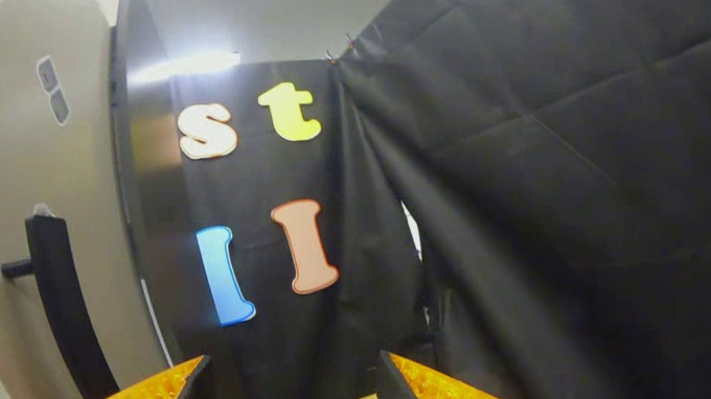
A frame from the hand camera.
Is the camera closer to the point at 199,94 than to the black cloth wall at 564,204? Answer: No.
